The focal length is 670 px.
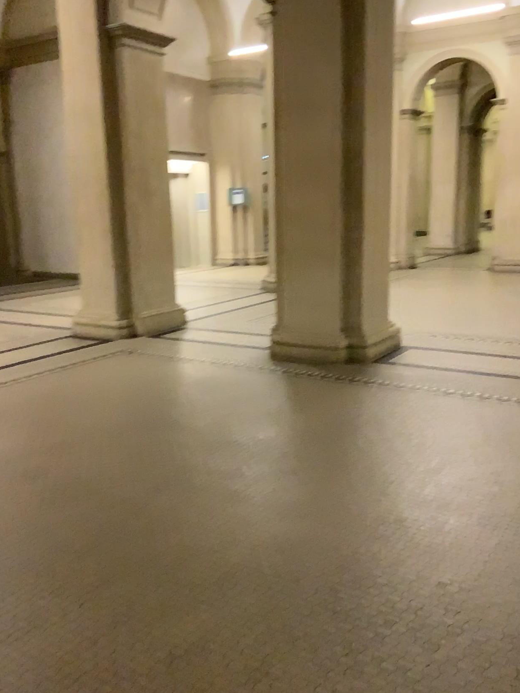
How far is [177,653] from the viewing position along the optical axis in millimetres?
2109

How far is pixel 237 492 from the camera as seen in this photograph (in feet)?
10.8

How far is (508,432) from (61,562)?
2676 millimetres

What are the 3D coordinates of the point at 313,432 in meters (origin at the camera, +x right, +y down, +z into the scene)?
(0.33, 0.53, 4.12)

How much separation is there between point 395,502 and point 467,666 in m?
1.15

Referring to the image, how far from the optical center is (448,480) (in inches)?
133

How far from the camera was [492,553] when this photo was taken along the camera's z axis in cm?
267

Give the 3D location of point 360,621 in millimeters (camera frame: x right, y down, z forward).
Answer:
(335, 918, 2248)

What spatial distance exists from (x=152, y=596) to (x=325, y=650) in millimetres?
668

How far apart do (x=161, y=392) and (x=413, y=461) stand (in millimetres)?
2054

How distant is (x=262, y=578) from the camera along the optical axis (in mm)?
2530

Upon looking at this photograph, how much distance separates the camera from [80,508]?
3.13 meters

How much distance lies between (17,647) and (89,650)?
0.24 m

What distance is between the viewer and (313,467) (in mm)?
3591

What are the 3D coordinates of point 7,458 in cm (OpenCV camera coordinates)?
(-143, 63, 379)

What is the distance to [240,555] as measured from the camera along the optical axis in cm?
269

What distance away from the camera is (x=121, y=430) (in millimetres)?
4207
